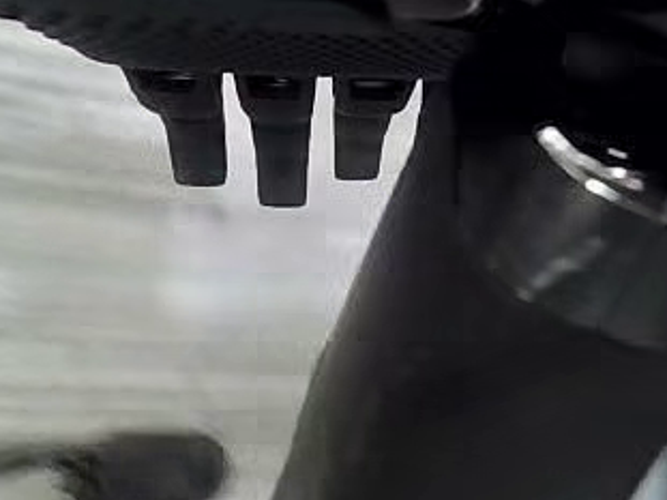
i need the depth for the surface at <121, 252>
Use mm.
It's about 585 millimetres away.
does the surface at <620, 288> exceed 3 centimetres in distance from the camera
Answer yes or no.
Yes.
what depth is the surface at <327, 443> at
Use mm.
The depth is 112 millimetres.
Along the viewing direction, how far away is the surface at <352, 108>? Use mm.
Approximately 133 millimetres.
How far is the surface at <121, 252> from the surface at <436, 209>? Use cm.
My estimate is 53.7 centimetres.
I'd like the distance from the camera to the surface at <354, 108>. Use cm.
It's about 13.3 centimetres away.
